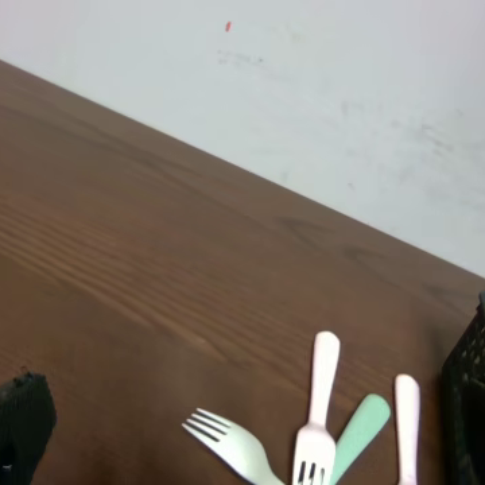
- What's the image-vertical offset of the white fork at 317,445 from the gripper's line in the wrist camera? In inches, please. Round it.
- down by 7 inches
- How far should the end effector advance along its axis to be level with the white fork at 317,445? In inches, please. Round it.
- about 5 inches
- The white fork at 317,445 sits on which side of the fingers, left or right?
- right
